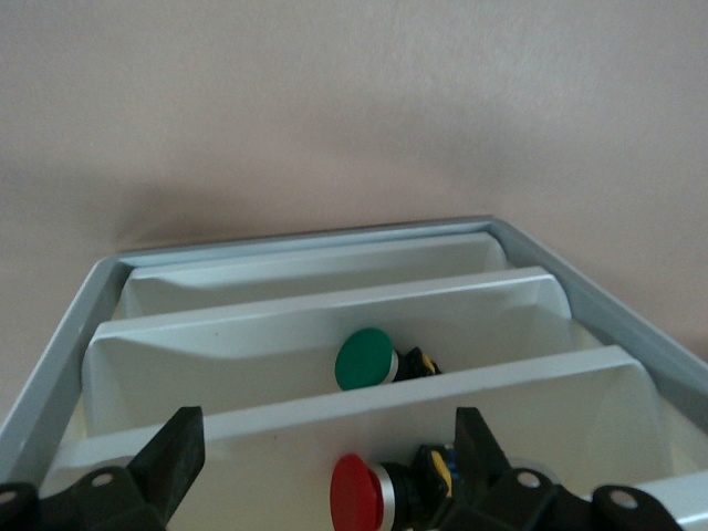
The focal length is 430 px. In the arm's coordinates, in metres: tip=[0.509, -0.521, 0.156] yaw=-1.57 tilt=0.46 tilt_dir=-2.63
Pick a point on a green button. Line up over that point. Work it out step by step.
Green button: at (362, 365)
Spot straight below the gripper: (325, 410)
Gap right in the picture ≈ 0.028 m
Gap up in the picture ≈ -0.023 m, ignoring height (the point only appears above the landing spot because of the viewpoint)
Picture right, in the arm's axes = (cos(yaw), sin(yaw)) = (cos(-1.57), sin(-1.57)) = (0.001, -1.000)
Picture up, in the arm's axes = (-sin(yaw), cos(yaw)) = (1.000, 0.001)
Move = gap right · picture right + gap up · picture up = 0.028 · (0.001, -1.000) + (-0.023) · (1.000, 0.001) = (-0.023, -0.028) m
New position = tip + move = (0.509, -0.521) + (-0.023, -0.028) = (0.486, -0.549) m
Length of the move = √((-0.023)² + (-0.028)²) = 0.036 m
Lined up already (within 0.02 m)? 0.036 ≥ 0.02, so no
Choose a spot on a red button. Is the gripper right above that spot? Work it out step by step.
Red button: at (355, 487)
Spot straight below the gripper: (325, 410)
Gap right in the picture ≈ 0.009 m
Gap up in the picture ≈ -0.034 m
Picture right, in the arm's axes = (cos(yaw), sin(yaw)) = (cos(-1.57), sin(-1.57)) = (0.001, -1.000)
Picture up, in the arm's axes = (-sin(yaw), cos(yaw)) = (1.000, 0.001)
Move = gap right · picture right + gap up · picture up = 0.009 · (0.001, -1.000) + (-0.034) · (1.000, 0.001) = (-0.034, -0.009) m
New position = tip + move = (0.509, -0.521) + (-0.034, -0.009) = (0.475, -0.530) m
Length of the move = √((-0.034)² + (-0.009)²) = 0.035 m
Lined up (within 0.02 m)? 0.035 ≥ 0.02, so no
